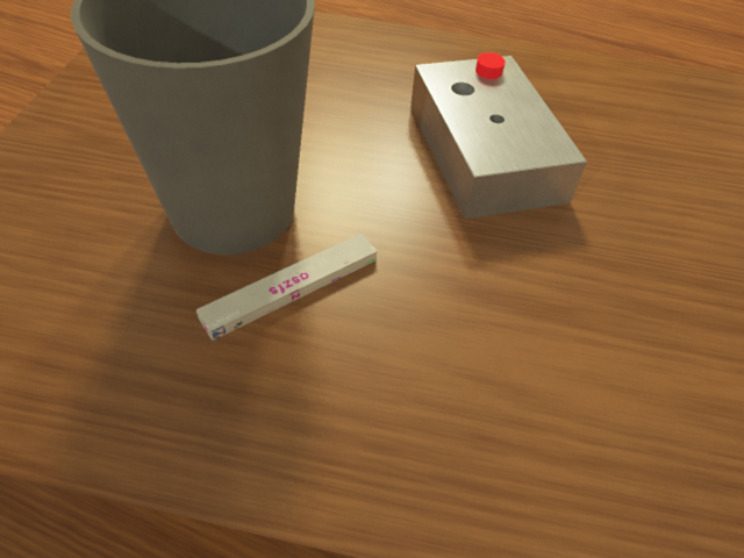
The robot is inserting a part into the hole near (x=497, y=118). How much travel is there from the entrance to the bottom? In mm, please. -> 5 millimetres.
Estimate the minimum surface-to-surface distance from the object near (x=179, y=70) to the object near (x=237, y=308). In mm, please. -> 22 millimetres.
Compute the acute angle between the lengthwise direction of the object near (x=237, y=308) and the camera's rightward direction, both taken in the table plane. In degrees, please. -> 35°.
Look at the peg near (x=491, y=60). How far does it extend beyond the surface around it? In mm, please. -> 7 millimetres.
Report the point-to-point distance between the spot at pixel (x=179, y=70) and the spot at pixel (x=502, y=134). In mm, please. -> 179 millimetres.
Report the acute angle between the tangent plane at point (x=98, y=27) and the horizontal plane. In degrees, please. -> 82°.
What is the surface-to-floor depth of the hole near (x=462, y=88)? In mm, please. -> 5 millimetres.
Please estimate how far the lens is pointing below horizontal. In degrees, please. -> 50°.
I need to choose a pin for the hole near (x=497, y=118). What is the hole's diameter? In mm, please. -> 8 millimetres.
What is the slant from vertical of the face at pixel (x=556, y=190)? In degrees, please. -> 0°.
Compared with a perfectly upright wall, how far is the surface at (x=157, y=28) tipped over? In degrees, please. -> 7°.
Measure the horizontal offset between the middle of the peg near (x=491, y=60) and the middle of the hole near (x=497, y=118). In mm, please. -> 47 millimetres.
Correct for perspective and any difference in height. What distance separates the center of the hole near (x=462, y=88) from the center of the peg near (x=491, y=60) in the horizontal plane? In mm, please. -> 26 millimetres.
